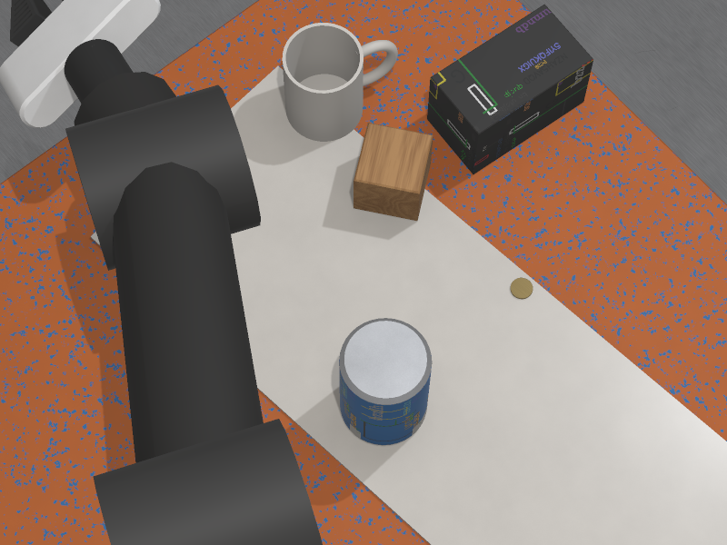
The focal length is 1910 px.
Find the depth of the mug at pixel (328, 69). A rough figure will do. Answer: Looks like 1.7 m.
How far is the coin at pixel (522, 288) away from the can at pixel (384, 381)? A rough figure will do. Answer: They're about 0.2 m apart.
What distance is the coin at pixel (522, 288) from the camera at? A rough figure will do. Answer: 1.7 m from the camera.
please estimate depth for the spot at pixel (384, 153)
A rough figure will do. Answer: Estimated at 1.6 m.
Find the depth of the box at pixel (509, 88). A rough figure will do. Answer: Roughly 1.7 m.
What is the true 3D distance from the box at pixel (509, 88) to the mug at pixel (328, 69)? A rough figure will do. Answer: About 0.2 m, straight-line.
